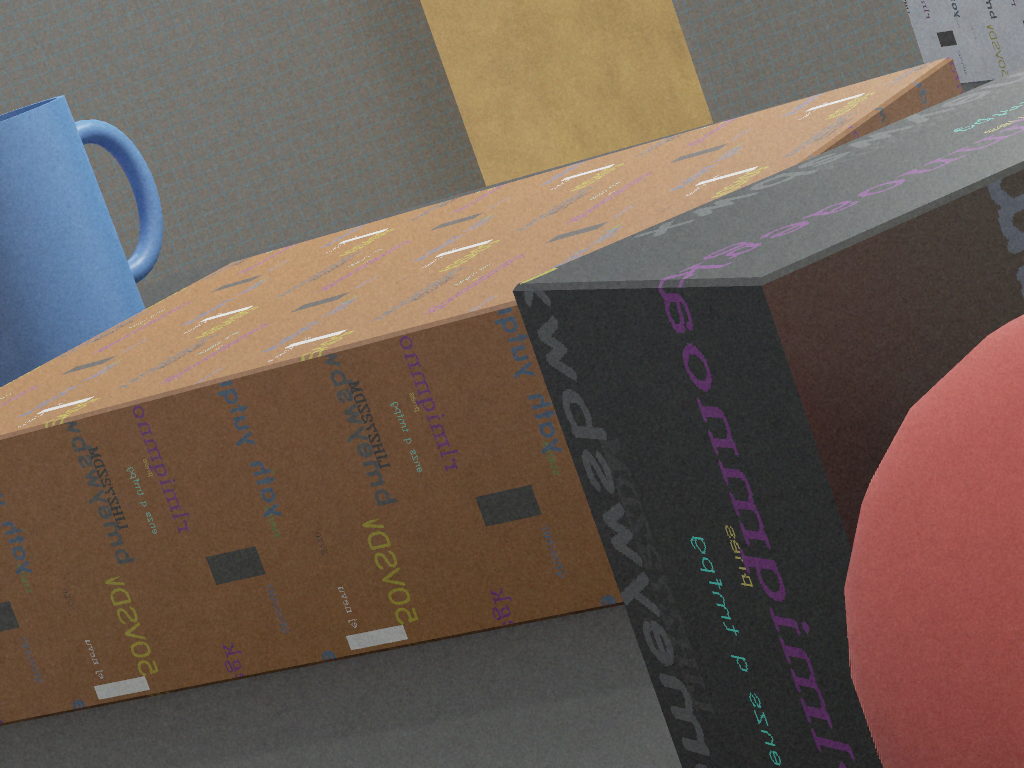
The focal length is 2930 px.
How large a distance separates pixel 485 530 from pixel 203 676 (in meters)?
0.077

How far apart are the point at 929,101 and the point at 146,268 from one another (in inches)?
24.34

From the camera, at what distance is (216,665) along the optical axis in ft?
1.930

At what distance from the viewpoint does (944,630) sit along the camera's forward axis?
0.954ft

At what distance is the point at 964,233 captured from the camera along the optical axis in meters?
0.359

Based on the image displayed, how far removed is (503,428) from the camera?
0.541 m

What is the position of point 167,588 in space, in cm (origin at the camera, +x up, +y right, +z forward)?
(-4.1, -6.9, 58.8)

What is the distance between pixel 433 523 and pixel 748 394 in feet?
0.654

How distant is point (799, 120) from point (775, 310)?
29.6 centimetres

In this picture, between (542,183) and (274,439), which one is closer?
(274,439)

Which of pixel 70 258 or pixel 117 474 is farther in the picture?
pixel 70 258

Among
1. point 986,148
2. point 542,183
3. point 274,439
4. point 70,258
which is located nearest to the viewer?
point 986,148

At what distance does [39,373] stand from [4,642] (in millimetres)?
83

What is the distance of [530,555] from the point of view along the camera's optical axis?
21.53 inches

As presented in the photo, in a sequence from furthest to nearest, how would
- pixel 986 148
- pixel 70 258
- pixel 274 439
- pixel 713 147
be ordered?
pixel 70 258, pixel 713 147, pixel 274 439, pixel 986 148

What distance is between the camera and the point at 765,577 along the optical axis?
14.84 inches

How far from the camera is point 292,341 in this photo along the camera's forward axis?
22.83 inches

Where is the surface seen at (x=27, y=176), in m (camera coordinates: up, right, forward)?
(0.080, -0.186, 1.124)

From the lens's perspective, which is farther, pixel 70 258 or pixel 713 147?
pixel 70 258

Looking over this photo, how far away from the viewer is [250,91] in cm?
306.4

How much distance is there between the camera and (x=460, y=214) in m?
0.687

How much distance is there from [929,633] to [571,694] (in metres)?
0.210

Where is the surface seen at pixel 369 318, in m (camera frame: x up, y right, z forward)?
(0.013, -0.028, 0.574)
